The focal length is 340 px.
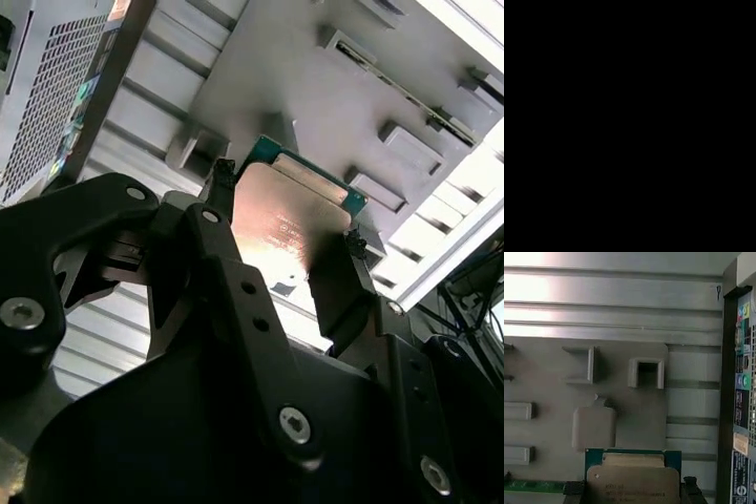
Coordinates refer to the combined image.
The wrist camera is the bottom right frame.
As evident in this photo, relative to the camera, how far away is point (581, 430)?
226 mm

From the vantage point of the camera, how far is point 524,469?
1.194 ft

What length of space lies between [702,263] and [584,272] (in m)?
0.133

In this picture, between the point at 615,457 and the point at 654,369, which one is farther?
the point at 654,369

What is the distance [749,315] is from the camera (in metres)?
0.325

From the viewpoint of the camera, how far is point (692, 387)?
37.7 cm

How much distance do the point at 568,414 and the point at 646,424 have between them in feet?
0.280

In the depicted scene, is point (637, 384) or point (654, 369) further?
point (654, 369)

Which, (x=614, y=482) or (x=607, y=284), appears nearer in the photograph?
(x=614, y=482)

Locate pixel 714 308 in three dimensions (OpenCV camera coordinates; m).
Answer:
(0.094, -0.078, 0.377)

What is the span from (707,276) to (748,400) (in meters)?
0.148

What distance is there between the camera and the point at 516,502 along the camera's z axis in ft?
1.193

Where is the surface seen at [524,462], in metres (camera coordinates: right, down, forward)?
(-0.111, 0.089, 0.351)

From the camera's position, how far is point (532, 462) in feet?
1.195

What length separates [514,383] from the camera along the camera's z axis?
0.362 meters

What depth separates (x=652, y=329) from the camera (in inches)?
14.75

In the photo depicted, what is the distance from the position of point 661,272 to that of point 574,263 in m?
0.099
